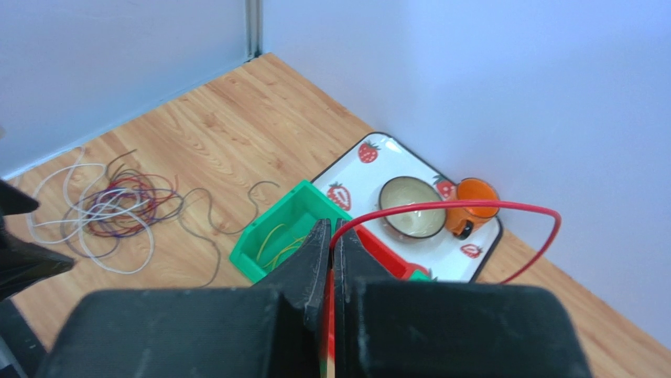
Question: Distance of the strawberry tray near (358,161) from the lens (mm)? Digits only.
Answer: 739

Question: In this picture, how far from the camera is the bowl near (417,223) (mm)? Digits only.
Answer: 652

Question: is the point at (148,153) further away than 1000mm from cam
Return a boolean.
Answer: false

Question: need distance the strawberry tray near (358,161) to the bowl near (417,223)
Give it in mm. Digits only.
Answer: 186

